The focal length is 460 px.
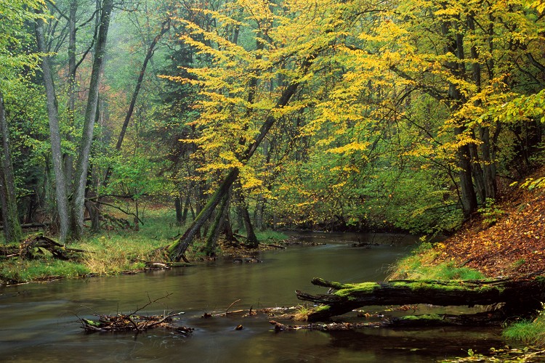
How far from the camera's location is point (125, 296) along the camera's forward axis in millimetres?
11602

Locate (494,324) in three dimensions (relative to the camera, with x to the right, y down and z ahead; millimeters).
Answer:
(3664, 2357, 7590)

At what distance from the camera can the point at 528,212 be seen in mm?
11852

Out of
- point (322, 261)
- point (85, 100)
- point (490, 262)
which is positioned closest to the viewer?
point (490, 262)

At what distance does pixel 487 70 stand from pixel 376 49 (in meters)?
3.54

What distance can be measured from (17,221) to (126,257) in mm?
3904

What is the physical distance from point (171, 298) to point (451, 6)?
10096 millimetres

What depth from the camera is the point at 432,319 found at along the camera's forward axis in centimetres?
789

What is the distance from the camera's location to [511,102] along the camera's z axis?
259 inches

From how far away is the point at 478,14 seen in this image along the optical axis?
12484 millimetres

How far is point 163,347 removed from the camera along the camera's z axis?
23.5 ft

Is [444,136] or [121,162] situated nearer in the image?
[444,136]

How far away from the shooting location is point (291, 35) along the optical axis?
14.8m

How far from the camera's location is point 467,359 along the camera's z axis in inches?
209

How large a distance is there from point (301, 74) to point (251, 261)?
841cm

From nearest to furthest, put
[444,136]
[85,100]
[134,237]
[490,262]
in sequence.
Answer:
[490,262]
[444,136]
[134,237]
[85,100]

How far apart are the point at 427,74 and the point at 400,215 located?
16.5 ft

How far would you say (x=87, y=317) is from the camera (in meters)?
9.40

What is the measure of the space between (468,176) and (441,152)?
2.88 meters

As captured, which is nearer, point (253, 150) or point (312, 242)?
point (253, 150)

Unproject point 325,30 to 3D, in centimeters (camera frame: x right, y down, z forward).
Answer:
(157, -448, 1367)

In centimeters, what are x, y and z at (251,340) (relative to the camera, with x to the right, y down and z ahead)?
(-35, 257, 743)
